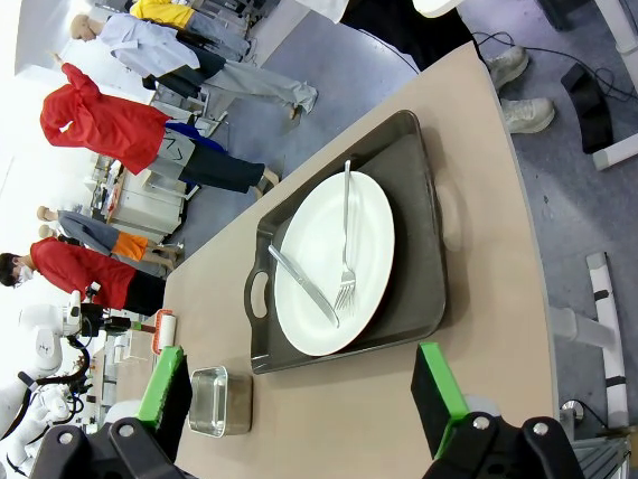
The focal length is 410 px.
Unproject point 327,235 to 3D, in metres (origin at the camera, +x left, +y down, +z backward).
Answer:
(-0.012, -0.006, -0.581)

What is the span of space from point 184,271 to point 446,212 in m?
0.901

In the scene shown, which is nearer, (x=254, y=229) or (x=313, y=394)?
(x=313, y=394)

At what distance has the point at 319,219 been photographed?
0.606m

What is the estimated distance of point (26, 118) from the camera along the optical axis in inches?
155.87

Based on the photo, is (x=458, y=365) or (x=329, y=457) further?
(x=329, y=457)

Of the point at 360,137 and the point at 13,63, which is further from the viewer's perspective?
the point at 13,63

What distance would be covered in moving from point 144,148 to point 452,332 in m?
2.339

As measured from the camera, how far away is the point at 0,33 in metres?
3.099

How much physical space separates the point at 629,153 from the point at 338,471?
3.562 ft

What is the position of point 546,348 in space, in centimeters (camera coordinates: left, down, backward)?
(-19.6, 9.2, -30.1)

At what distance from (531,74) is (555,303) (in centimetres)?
82.1

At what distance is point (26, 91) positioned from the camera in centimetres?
381.0

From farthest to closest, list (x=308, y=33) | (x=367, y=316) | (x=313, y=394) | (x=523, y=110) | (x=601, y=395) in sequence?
(x=308, y=33) → (x=523, y=110) → (x=601, y=395) → (x=313, y=394) → (x=367, y=316)

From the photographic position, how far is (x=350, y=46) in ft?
7.772

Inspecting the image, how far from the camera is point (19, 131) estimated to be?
3.981 meters

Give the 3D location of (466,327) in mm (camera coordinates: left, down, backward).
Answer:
(-146, 86, -376)

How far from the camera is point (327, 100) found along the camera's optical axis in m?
2.443

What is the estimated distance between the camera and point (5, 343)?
337.5 centimetres

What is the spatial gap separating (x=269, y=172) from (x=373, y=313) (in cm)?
244.9

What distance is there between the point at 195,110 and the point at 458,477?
4.710 m

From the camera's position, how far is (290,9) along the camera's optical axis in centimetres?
349.8

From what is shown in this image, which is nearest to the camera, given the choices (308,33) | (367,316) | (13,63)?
(367,316)
